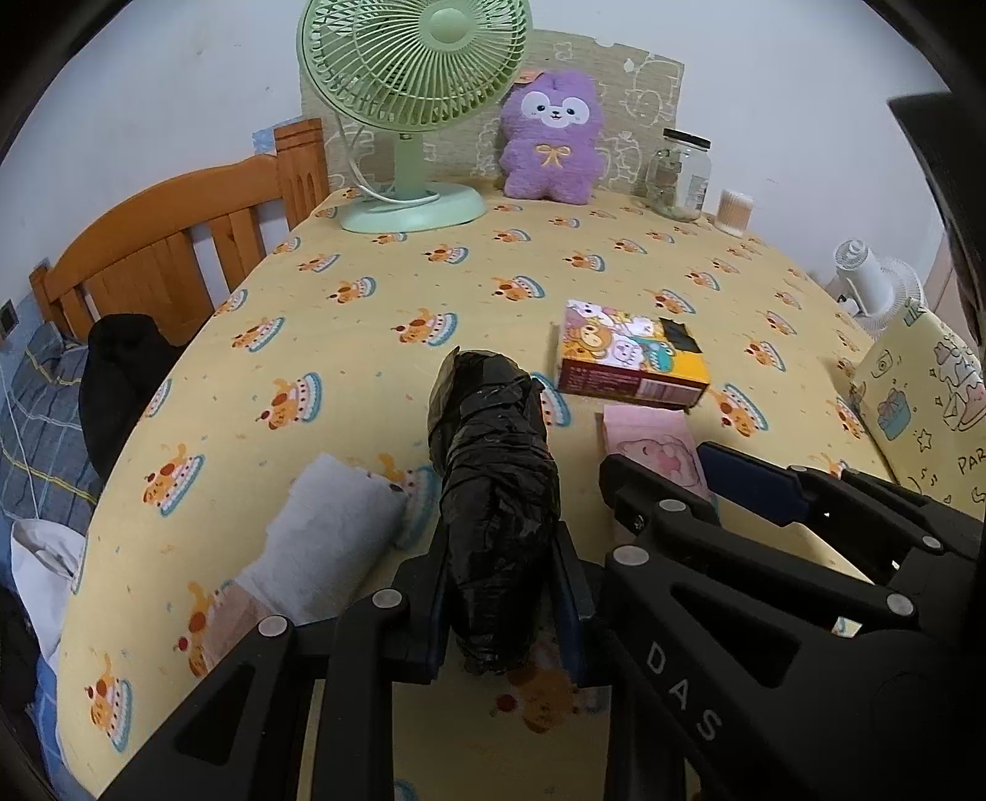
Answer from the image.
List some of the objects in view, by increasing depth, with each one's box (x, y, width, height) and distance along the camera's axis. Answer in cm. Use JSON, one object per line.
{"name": "white tissue roll", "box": [235, 454, 172, 171], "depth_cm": 10.9}
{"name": "yellow cartoon box", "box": [558, 300, 152, 109], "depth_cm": 16.4}
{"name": "purple plush toy", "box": [500, 71, 105, 134], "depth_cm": 36.9}
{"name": "glass jar", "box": [646, 128, 66, 94], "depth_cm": 40.4}
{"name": "white tissue roll", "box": [714, 190, 41, 47], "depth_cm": 43.7}

